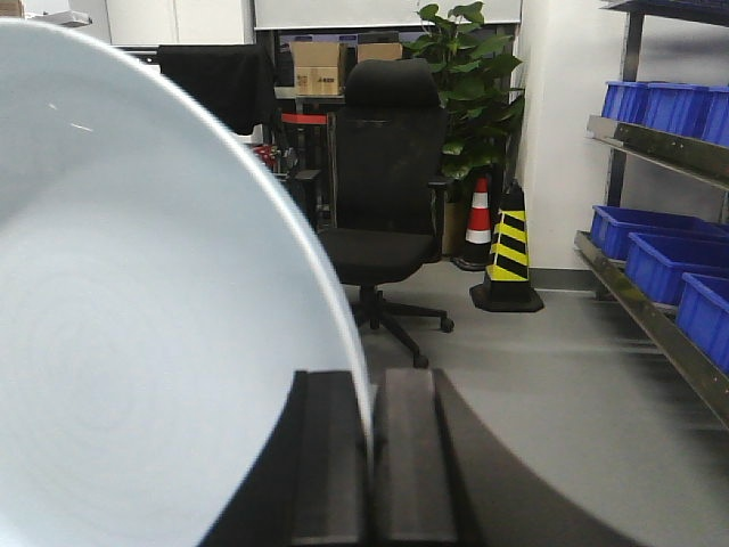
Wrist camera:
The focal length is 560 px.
Operator: how far away is the point at (684, 87) from the camera in this shot
Robot: The camera sees the point at (684, 87) at a depth of 174.0 cm.
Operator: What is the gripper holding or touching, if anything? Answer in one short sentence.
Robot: It appears to be holding a large, smooth, pale blue-white rounded object that looks like a plate.
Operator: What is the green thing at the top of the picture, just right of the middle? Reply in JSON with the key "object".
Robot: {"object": "leafy plant"}
Operator: Given the large pale blue-white plate at (136, 318) and the point at (571, 24), return the one farther from the camera.
Robot: Comparing the large pale blue-white plate at (136, 318) with the point at (571, 24), the object at greater depth is the point at (571, 24).
Operator: How much distance separates the camera from the point at (55, 442)?
Robot: The point at (55, 442) lies at roughly 16.8 cm from the camera.
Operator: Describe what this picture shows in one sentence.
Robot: A large pale plate-like object fills the left side of the view near dark gripper fingers, with a black office chair, a leafy plant, two traffic cones and shelves of blue bins in the room behind.
